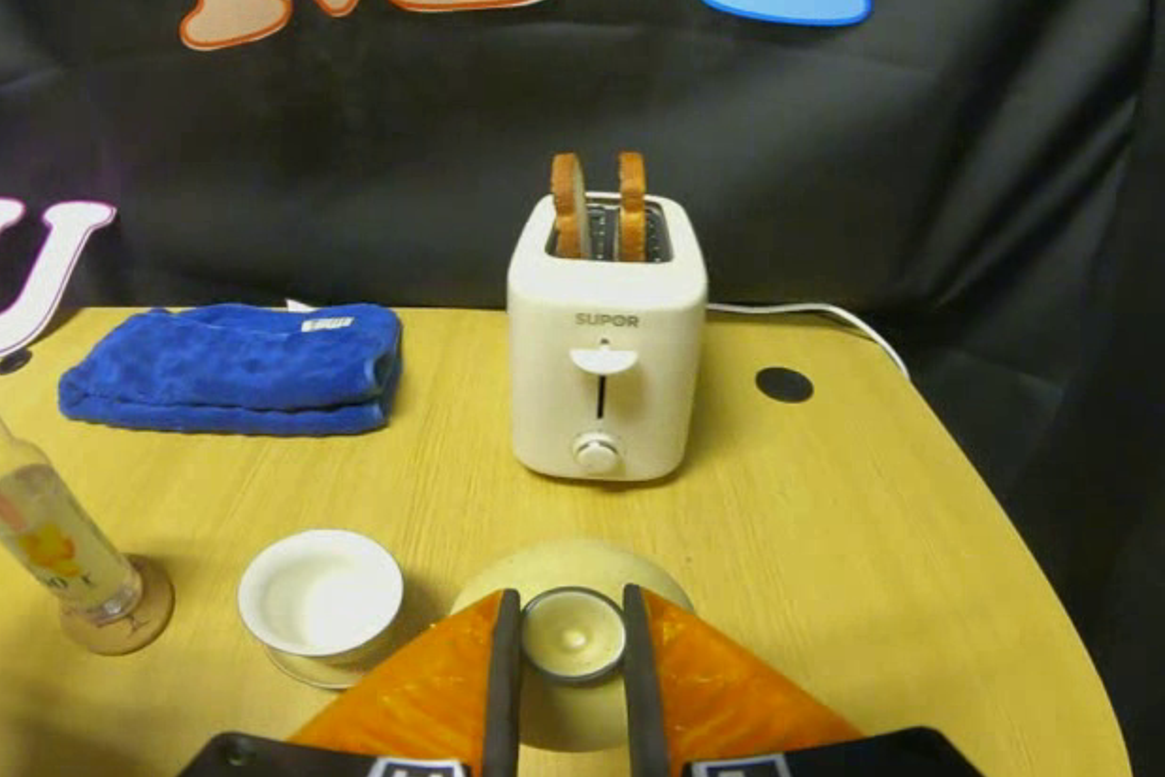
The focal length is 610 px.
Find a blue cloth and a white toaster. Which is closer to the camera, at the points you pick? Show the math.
Blue cloth: at (225, 368), depth ≈ 48.5 cm
White toaster: at (602, 315), depth ≈ 35.2 cm
Comparison: 35.2 < 48.5
Closer: white toaster
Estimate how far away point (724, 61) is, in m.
0.49
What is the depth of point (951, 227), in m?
0.53
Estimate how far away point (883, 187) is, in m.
0.53
